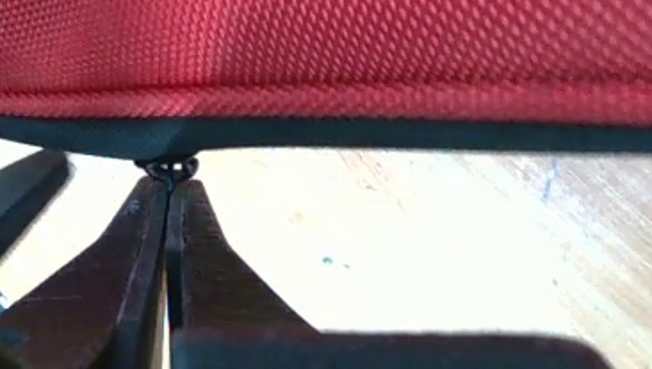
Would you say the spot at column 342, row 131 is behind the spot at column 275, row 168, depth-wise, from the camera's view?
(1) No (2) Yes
(1) No
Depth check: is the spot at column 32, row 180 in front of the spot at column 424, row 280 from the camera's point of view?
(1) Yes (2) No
(1) Yes
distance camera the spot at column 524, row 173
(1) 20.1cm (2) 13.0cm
(1) 20.1cm
